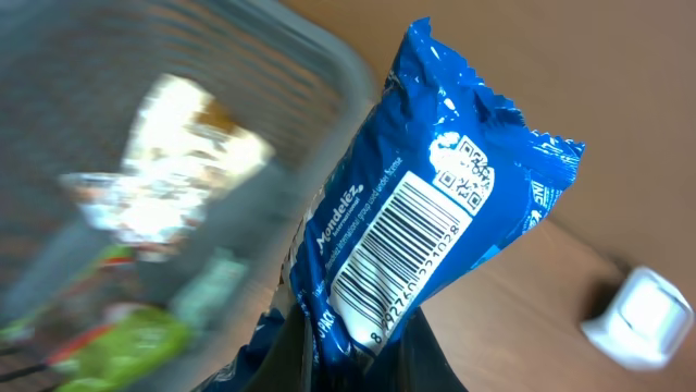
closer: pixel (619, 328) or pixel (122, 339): pixel (122, 339)
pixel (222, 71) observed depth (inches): 17.8
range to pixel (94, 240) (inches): 17.9
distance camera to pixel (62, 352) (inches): 15.1
